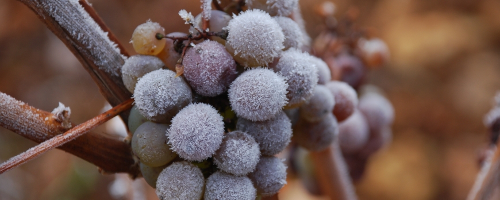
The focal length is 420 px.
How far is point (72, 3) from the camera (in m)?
0.103
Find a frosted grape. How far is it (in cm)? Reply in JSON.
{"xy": [258, 94], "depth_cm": 9.4}
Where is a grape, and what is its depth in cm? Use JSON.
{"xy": [297, 76], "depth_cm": 10.1}
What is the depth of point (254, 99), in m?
0.094
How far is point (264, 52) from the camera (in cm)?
9.8
